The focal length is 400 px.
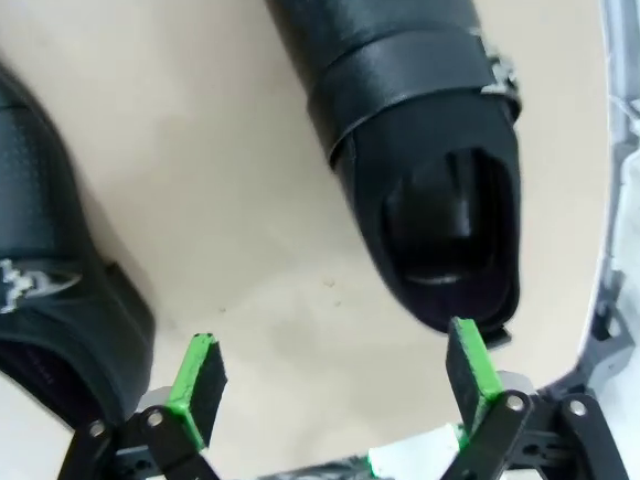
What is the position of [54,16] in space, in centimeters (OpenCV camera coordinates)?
(-13.4, -11.3, 14.7)

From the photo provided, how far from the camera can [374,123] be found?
11.2cm

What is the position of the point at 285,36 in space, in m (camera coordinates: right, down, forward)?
(-0.013, -0.073, 0.131)

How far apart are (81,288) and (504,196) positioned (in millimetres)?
206

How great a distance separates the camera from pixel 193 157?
0.673ft

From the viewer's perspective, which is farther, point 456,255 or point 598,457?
point 456,255

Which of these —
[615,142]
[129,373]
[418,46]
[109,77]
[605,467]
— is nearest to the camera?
[605,467]

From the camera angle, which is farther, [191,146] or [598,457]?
[191,146]

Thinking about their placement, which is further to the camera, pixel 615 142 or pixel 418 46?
pixel 615 142

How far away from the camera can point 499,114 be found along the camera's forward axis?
118mm

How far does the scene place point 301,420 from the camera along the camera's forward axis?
1.217 feet

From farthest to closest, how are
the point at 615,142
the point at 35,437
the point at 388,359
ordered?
the point at 615,142
the point at 35,437
the point at 388,359

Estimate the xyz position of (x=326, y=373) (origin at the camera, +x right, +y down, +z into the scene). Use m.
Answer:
(0.005, 0.114, 0.328)

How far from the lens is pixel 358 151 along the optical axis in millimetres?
118

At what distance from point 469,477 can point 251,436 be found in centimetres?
36.7

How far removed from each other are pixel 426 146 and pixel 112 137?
6.59 inches

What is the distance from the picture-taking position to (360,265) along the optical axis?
0.857ft

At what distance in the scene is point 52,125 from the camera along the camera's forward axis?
0.590 ft

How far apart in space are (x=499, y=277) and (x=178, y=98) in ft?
0.58

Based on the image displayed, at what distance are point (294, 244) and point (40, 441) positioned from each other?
45.6cm

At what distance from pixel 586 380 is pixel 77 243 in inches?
81.31

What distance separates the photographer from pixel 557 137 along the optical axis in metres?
0.22

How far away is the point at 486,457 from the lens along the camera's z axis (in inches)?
2.78
